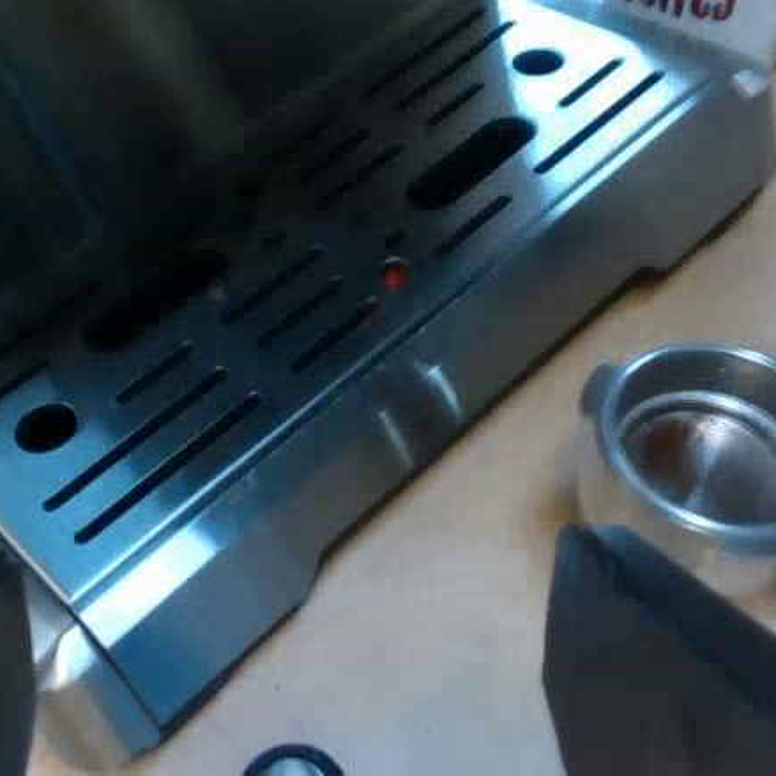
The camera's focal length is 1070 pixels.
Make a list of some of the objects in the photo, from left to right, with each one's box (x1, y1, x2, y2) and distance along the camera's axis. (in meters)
1. black round object: [14, 403, 78, 453], 0.321 m
2. black round object: [513, 49, 564, 76], 0.397 m

